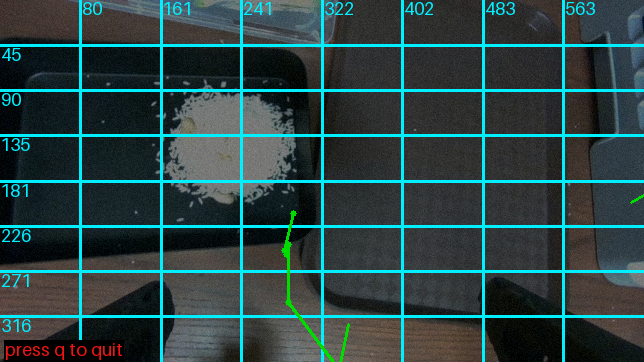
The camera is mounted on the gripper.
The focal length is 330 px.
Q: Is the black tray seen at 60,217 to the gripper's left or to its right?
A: left
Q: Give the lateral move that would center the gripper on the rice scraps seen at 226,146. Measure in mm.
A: left by 95
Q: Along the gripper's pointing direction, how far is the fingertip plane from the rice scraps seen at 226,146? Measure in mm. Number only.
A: 230
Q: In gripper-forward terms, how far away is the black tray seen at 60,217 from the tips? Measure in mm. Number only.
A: 171
